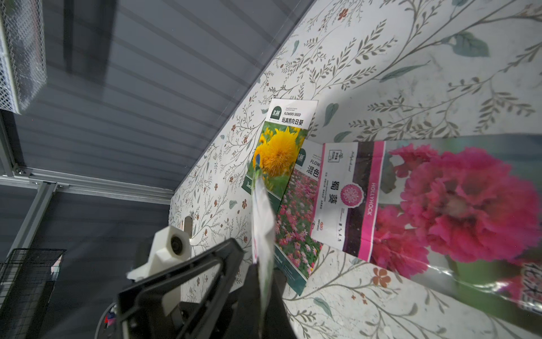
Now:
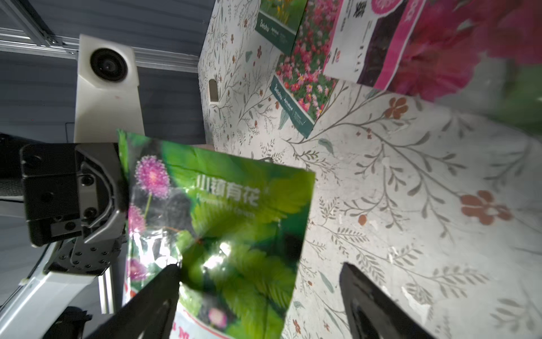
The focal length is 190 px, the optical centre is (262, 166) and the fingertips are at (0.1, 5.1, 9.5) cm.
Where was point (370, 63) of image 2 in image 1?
[350, 237]
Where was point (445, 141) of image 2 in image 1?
[432, 315]
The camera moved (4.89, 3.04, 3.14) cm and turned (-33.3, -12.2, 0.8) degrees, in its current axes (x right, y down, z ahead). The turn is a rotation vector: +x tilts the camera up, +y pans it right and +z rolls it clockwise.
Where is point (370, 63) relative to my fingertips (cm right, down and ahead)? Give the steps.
Same point in image 1: (350, 237)
Lens distortion: small, but non-square pixels can throw off triangulation
Depth ≈ 15.5 cm
Right of the camera ≈ 8.9 cm
Down from the camera ≈ -7.8 cm
From the fingertips = (right, down, depth) − fingertips = (8.9, -7.8, 15.5) − (0.1, 5.1, 9.5) = (8.8, -12.9, 6.0) cm
Between the fingers? no
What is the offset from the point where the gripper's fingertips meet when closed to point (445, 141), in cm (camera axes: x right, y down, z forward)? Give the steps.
Same point in image 1: (432, 315)
Lens distortion: small, but non-square pixels can throw off triangulation
Depth ≈ 11.9 cm
Right of the camera ≈ 11.5 cm
Down from the camera ≈ -1.4 cm
From the fingertips = (right, down, depth) − fingertips = (11.5, -1.4, 11.9) − (0.1, 5.1, 9.5) = (11.4, -6.5, 2.4) cm
Between the fingers? no
